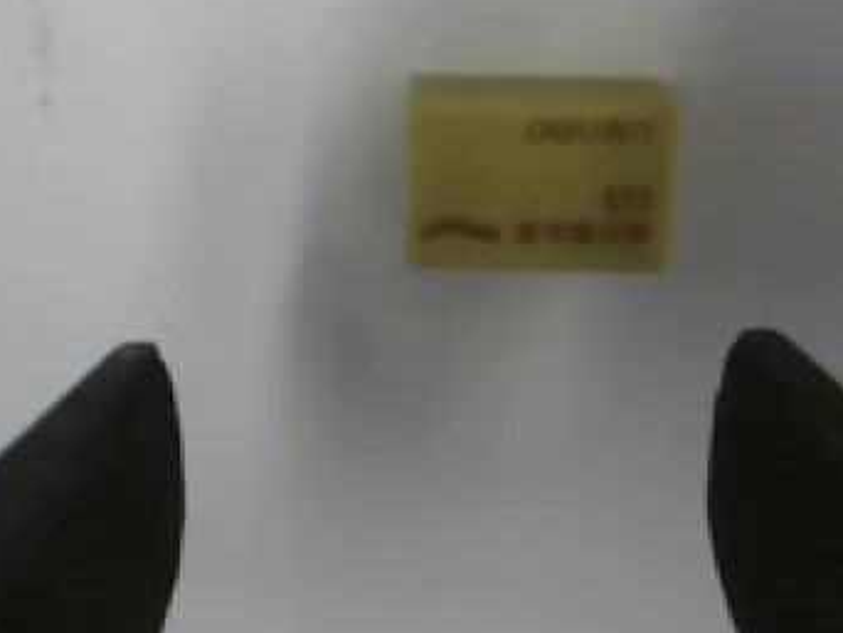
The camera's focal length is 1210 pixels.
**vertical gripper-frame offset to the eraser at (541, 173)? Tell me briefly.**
It's 0.7 inches up.

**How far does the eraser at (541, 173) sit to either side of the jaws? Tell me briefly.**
My estimate is 0.4 inches right.

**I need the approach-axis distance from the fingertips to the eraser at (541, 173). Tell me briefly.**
Looks like 0.9 inches.

